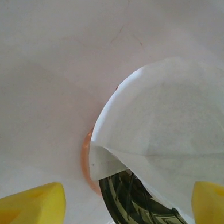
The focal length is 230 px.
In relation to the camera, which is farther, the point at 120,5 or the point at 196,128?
the point at 120,5

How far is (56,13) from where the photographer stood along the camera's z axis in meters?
0.30

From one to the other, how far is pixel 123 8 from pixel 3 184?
0.28 metres

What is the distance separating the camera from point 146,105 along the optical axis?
14.4 centimetres

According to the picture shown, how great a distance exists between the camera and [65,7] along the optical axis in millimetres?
310

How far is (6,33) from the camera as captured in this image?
287 millimetres

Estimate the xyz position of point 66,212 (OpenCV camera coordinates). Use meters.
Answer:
(-0.052, 0.116, 0.263)

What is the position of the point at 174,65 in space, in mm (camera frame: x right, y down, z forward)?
(35, -27, 126)

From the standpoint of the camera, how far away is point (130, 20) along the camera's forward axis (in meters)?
0.33

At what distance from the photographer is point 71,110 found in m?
0.28

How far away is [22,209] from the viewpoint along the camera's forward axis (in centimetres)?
7.2

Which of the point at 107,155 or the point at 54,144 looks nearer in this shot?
the point at 107,155

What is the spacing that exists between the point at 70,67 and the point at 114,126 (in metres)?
0.19

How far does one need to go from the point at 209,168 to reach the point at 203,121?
0.04 metres

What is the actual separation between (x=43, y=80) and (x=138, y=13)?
17.2 cm

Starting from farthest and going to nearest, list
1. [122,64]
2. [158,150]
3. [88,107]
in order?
1. [122,64]
2. [88,107]
3. [158,150]

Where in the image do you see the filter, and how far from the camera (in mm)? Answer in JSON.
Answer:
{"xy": [187, 127], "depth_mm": 163}

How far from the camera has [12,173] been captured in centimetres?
25.9
